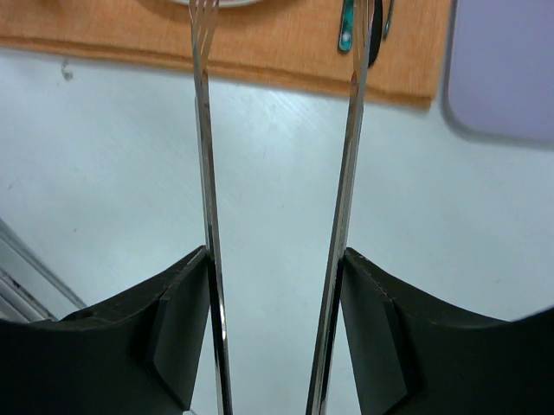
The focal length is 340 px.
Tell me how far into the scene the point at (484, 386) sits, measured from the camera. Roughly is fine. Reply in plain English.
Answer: The photo places the point at (484, 386) at a depth of 48 mm.
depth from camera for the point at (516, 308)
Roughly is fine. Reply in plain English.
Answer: The point at (516, 308) sits 313 mm from the camera.
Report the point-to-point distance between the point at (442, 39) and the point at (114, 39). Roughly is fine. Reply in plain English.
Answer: The distance of the point at (442, 39) from the point at (114, 39) is about 289 mm.
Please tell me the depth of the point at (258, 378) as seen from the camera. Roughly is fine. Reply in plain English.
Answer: In camera coordinates, the point at (258, 378) has a depth of 311 mm.
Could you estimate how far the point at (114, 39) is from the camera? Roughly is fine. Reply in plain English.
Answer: The estimated depth of the point at (114, 39) from the camera is 302 mm.
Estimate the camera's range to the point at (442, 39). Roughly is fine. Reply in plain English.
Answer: The distance from the camera to the point at (442, 39) is 293 mm.
